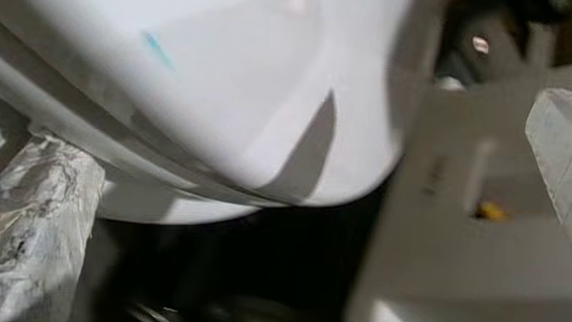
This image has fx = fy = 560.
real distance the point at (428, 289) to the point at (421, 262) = 0.016m
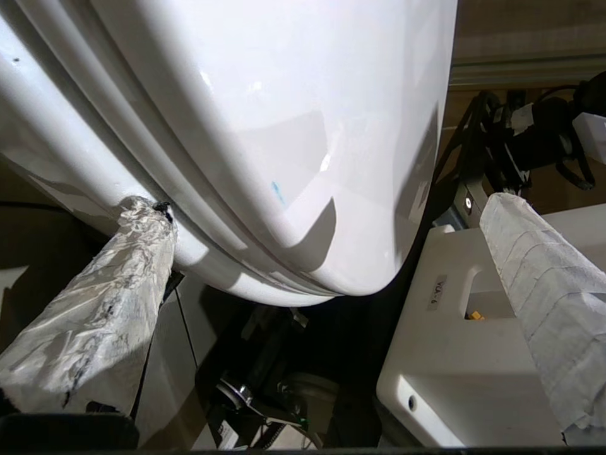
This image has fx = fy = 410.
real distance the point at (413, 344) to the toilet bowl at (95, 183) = 0.275m
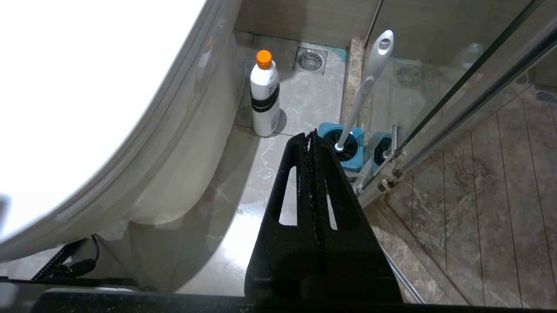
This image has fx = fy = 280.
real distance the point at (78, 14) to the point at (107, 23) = 0.042m
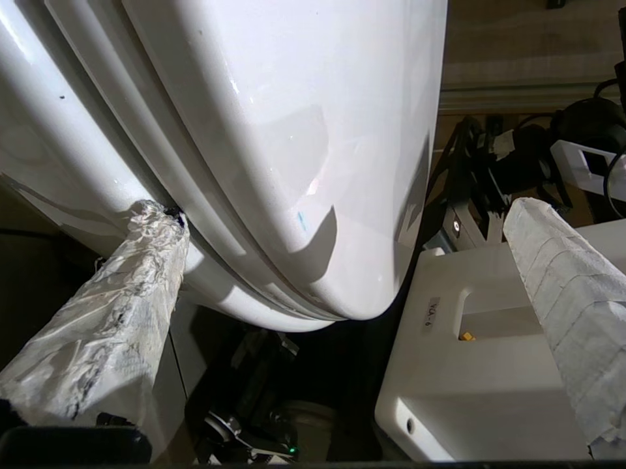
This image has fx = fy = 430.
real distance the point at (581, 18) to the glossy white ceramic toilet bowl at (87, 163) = 1.926m
